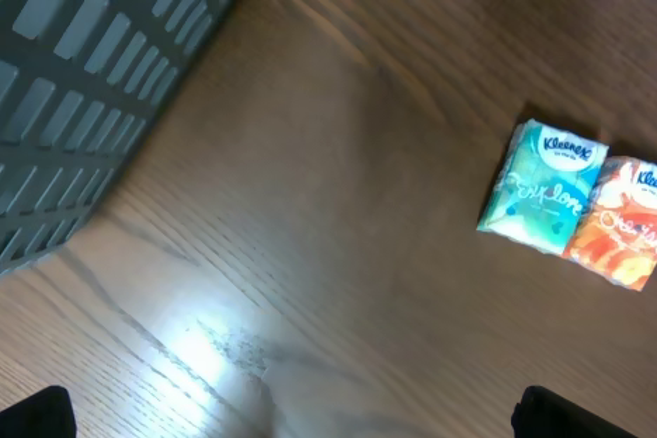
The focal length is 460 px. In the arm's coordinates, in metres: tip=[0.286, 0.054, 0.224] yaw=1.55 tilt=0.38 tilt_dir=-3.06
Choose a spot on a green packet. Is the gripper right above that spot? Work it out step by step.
Green packet: at (536, 205)
Spot straight below the gripper: (300, 275)
Error right in the image ≈ 0.147 m
Error up in the image ≈ 0.051 m
Image right, in the arm's axes = (cos(yaw), sin(yaw)) = (cos(1.55), sin(1.55)) = (0.021, 1.000)
Image up, in the arm's axes = (-sin(yaw), cos(yaw)) = (-1.000, 0.021)
Move = error right × image right + error up × image up = 0.147 × (0.021, 1.000) + 0.051 × (-1.000, 0.021) = (-0.048, 0.148) m
Goal = tip + move = (0.286, 0.054) + (-0.048, 0.148) = (0.238, 0.202) m
Distance to move = √((-0.048)² + 0.148²) = 0.156 m
Lined up (within 0.02 m)? 0.156 ≥ 0.02, so no
